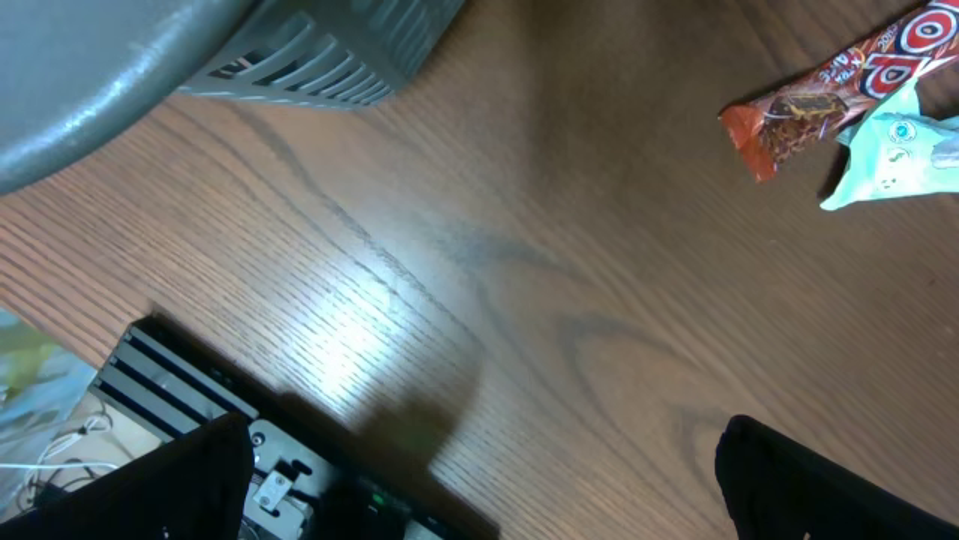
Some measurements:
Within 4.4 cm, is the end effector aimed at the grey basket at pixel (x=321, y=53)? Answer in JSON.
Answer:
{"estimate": false}
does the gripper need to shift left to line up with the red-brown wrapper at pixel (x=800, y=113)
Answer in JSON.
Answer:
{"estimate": false}
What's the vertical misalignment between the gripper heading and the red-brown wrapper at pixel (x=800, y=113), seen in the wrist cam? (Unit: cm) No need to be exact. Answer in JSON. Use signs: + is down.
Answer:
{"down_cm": -3}
